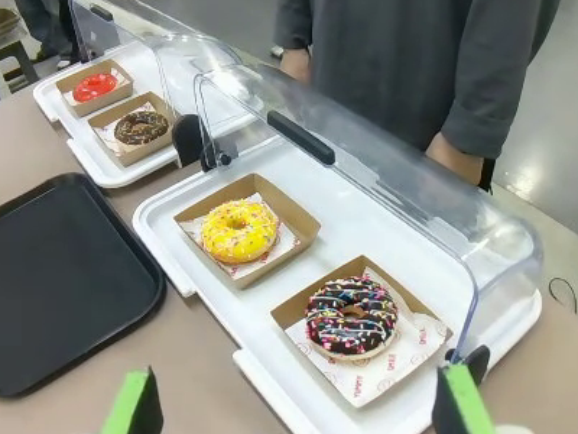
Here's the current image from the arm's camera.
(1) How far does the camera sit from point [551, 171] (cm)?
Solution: 195.6
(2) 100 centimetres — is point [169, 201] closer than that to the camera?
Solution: Yes.
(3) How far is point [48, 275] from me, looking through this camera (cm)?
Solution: 63.6
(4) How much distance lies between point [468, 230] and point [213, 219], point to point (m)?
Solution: 0.333
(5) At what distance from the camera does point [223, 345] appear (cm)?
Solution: 54.4
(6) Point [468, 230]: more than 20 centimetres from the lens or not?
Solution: Yes.
